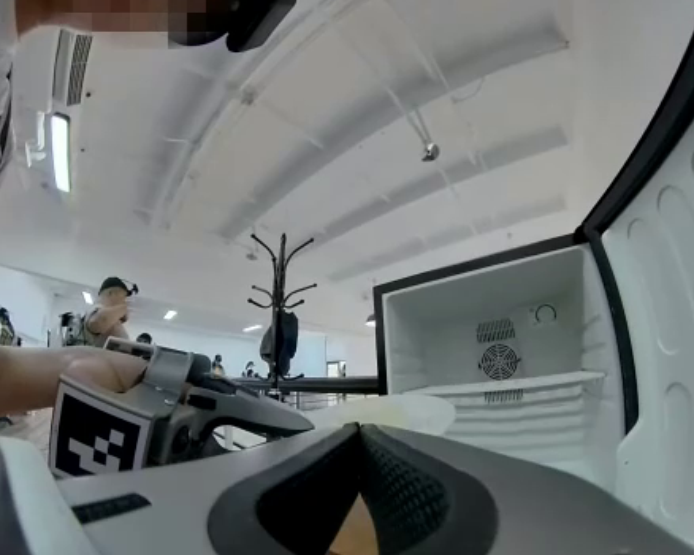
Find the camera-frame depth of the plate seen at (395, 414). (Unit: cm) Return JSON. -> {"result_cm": 19.4}
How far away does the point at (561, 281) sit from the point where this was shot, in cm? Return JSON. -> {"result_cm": 40.7}
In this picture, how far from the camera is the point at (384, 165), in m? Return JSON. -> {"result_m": 3.574}
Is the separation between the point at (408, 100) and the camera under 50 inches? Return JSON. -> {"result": false}
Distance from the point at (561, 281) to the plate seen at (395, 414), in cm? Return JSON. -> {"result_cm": 48.2}
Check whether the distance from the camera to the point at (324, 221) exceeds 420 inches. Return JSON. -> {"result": false}
